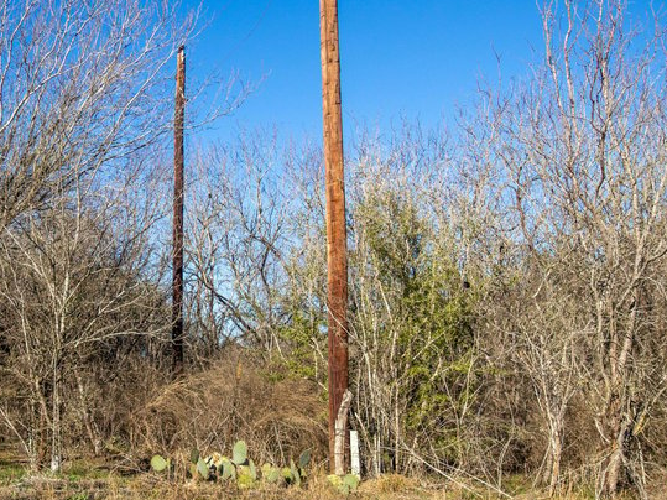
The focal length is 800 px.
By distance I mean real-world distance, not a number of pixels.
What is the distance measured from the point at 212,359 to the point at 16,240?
472cm

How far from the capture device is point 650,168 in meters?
9.70

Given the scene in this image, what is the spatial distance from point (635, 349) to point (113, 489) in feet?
20.9

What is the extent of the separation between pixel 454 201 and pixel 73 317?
6152 millimetres

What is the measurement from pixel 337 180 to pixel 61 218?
457 centimetres

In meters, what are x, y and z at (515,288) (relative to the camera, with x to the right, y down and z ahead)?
(2.42, 0.52, 11.78)

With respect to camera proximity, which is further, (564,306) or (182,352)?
(182,352)

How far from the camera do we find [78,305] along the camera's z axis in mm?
11924

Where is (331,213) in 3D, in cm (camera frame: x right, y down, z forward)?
(-8, -46, 1007)

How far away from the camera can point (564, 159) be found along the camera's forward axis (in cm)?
997

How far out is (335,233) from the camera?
10.1 m

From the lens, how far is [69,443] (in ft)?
40.7

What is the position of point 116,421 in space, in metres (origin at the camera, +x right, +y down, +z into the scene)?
(-3.59, 2.83, 12.96)

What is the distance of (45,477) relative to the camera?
9.63 metres

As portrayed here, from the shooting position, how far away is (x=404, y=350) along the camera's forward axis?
1177cm

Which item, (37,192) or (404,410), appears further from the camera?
(37,192)

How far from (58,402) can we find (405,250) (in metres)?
5.61

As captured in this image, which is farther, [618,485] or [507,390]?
[507,390]

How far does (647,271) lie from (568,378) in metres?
1.55

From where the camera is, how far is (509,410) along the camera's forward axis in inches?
470

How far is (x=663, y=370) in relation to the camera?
9.82m

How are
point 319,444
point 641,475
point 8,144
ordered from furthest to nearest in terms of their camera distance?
point 8,144 → point 319,444 → point 641,475

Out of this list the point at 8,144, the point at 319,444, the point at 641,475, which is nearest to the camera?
the point at 641,475
